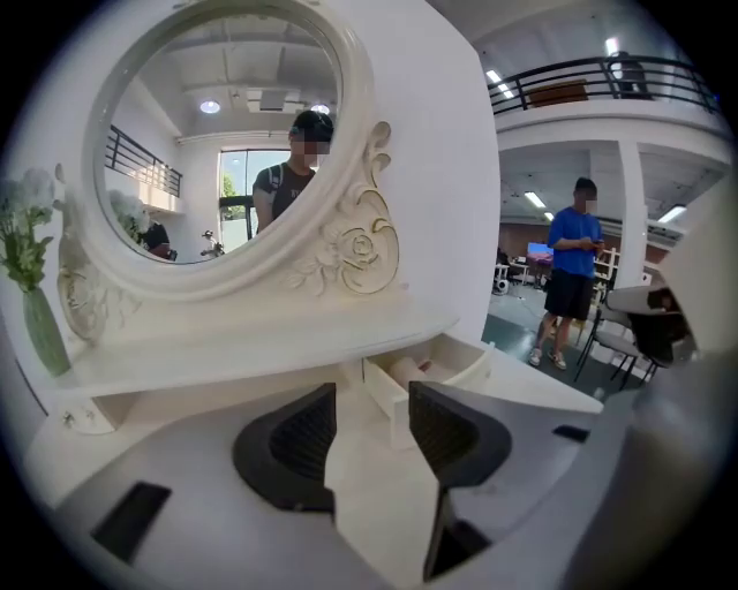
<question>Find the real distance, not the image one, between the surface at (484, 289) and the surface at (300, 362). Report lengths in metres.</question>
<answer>0.713 m</answer>
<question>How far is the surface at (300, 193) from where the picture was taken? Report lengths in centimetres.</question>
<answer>21.4 cm</answer>
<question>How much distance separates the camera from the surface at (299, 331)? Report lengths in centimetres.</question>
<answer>21.4 cm</answer>
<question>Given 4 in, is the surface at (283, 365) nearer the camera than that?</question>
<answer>no</answer>
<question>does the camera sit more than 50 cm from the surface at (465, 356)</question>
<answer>no</answer>
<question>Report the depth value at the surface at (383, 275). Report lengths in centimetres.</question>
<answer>31.1 cm</answer>
